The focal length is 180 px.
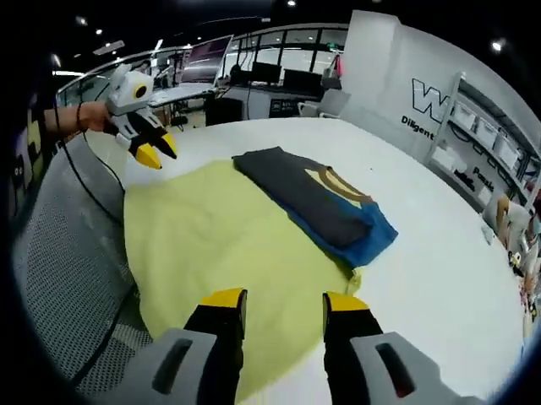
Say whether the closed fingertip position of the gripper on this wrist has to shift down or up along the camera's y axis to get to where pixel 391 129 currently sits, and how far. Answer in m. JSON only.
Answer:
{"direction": "up", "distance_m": 1.091}

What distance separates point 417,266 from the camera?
22.1 cm

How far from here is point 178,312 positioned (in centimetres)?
15.5

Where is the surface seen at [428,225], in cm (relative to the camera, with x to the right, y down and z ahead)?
(36.2, 3.7, 32.4)

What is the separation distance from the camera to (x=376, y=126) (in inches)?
73.83

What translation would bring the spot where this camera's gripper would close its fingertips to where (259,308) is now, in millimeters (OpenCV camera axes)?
(-34, 53, 48)

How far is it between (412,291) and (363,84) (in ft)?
8.26

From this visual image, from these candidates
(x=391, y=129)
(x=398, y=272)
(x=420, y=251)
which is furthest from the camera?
(x=391, y=129)

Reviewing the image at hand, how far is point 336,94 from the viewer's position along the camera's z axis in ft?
6.64

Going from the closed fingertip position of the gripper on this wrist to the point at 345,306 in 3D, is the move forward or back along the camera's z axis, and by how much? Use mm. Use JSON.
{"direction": "back", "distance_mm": 47}

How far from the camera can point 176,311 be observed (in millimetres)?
156

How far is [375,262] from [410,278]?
2.56 inches

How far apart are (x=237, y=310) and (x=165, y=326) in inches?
5.51

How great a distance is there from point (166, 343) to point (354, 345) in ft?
0.24

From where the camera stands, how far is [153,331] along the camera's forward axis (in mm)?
125

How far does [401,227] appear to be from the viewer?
320 mm

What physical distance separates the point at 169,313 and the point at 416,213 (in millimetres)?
544

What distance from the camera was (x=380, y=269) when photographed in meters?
0.23

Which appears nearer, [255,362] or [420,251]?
[255,362]

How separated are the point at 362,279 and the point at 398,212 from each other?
0.857 feet

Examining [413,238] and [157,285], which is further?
[413,238]

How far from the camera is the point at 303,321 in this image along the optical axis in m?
0.16

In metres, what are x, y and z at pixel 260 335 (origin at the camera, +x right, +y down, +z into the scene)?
(-0.020, 0.126, 0.147)

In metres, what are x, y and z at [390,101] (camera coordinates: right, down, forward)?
(1.397, -1.382, 1.624)

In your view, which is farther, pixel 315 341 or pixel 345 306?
pixel 315 341

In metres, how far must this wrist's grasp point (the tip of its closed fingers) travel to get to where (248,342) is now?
0.09

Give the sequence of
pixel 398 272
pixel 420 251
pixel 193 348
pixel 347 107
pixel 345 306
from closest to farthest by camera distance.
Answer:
pixel 193 348, pixel 345 306, pixel 398 272, pixel 420 251, pixel 347 107
